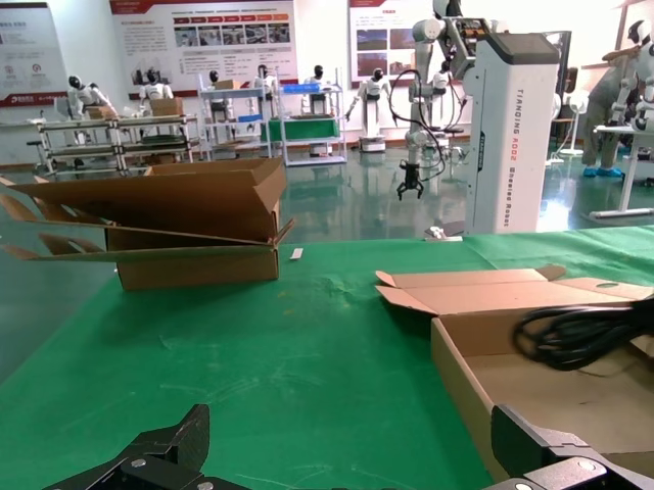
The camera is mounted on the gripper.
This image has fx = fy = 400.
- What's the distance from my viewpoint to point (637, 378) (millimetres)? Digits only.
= 400
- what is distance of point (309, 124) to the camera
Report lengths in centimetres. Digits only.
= 532.0
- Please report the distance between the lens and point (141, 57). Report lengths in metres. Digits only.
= 5.860
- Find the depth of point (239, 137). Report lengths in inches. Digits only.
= 225.2
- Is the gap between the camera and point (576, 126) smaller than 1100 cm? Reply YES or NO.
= YES.
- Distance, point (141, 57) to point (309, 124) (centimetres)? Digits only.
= 280.3
